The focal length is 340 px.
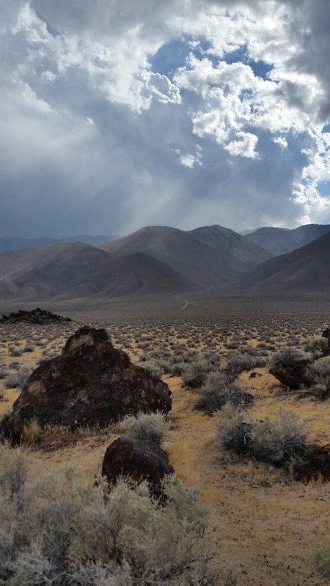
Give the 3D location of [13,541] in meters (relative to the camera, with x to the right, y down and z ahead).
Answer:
(-1.20, 1.97, 2.69)

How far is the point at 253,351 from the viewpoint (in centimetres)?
1822

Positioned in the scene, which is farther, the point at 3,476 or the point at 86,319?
the point at 86,319

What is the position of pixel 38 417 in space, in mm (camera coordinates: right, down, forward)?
(-2802, 2753, 7539)

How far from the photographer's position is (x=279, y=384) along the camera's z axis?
1004 cm

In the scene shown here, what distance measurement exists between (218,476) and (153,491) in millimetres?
1483

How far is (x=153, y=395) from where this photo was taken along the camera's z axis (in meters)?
8.39

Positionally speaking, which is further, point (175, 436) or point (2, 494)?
point (175, 436)

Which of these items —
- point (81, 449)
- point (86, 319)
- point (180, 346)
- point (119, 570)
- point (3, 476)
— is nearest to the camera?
point (119, 570)

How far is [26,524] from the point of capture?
285 cm

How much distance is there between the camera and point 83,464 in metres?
5.89

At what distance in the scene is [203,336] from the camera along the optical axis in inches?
1105

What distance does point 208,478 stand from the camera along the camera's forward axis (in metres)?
5.38

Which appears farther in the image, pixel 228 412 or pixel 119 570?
pixel 228 412

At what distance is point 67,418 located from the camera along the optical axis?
7.61 m

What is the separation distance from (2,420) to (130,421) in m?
3.11

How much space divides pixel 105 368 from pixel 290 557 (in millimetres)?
5804

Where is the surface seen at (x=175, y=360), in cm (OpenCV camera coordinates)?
(53, 333, 1689)

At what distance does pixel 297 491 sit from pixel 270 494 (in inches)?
15.1

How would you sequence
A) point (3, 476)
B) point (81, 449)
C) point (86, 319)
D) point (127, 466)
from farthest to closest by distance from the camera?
point (86, 319) → point (81, 449) → point (127, 466) → point (3, 476)

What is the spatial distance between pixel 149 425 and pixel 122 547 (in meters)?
3.74

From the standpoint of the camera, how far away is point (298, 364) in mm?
9680

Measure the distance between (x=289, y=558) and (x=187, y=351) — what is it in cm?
1602
